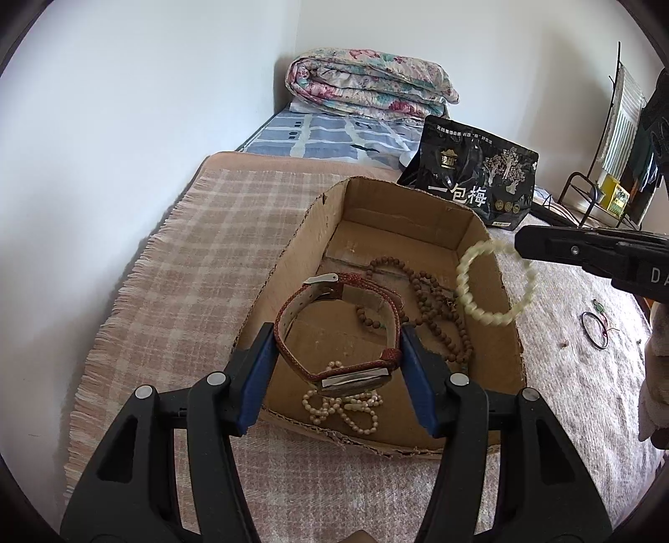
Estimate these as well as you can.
**Which has the larger distance to the camera, the point at (485,326) or the point at (543,275)? Answer in a sentence.**
When the point at (485,326) and the point at (543,275) are compared by camera distance, the farther is the point at (543,275).

**How far away does the point at (413,229) sit from the point where this was shot? Answer in a sentence.**
The distance from the camera to the point at (413,229) is 0.309m.

**Please tell me the depth of the point at (242,229) as seen from the camera. Answer in a sentence.**
From the viewpoint of this photo, the point at (242,229) is 0.297m away.

**Is it the case that the point at (447,110) lies farther from the camera than the point at (527,102)? Yes or no?**
No

**How far is the point at (143,255) to the point at (447,110)? Answer in a sentence.**
Taking depth into account, the point at (143,255) and the point at (447,110) are 1.206m apart.

**What's the depth to the point at (143,255)? Answer in a sentence.**
The camera depth at the point at (143,255) is 0.237m.

**Measure the point at (242,229) to the point at (485,326), straight line. Answer in a sentence.**
As the crow flies, the point at (242,229) to the point at (485,326) is 0.281m.

